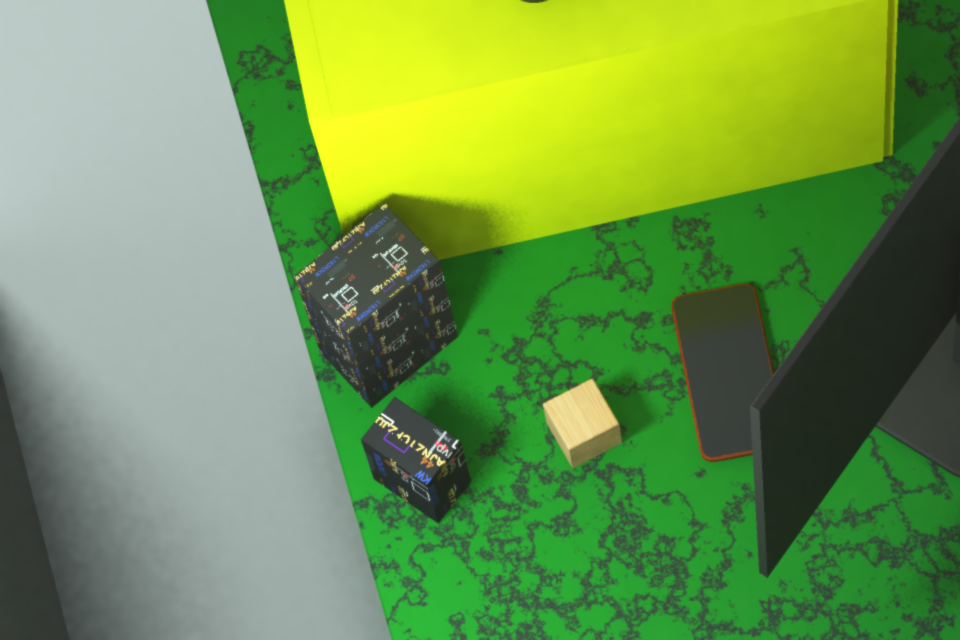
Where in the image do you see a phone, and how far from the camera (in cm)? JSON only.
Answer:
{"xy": [722, 365], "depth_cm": 315.7}

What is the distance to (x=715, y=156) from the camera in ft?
10.325

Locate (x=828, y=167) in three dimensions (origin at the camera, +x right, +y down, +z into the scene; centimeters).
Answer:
(29.7, -13.0, 321.4)

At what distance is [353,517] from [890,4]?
1.094m

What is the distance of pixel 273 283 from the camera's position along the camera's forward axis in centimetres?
395.9

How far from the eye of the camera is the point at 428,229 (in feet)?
10.380

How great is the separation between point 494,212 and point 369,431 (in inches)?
8.94

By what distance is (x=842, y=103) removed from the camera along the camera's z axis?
3103 millimetres

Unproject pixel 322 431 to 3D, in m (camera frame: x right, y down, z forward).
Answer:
(-0.162, 0.115, 3.891)

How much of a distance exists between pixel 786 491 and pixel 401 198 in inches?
17.41

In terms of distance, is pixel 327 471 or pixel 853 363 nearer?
pixel 853 363

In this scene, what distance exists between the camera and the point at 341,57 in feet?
9.712

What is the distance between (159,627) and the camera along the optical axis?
12.552 feet

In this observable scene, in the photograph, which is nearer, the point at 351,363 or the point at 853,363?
the point at 853,363

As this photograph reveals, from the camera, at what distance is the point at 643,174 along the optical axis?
315.1 cm

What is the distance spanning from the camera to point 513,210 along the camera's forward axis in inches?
124.55

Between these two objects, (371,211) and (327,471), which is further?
(327,471)

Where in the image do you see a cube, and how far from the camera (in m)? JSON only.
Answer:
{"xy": [582, 423], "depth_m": 3.107}

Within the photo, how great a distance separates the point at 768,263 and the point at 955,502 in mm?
264
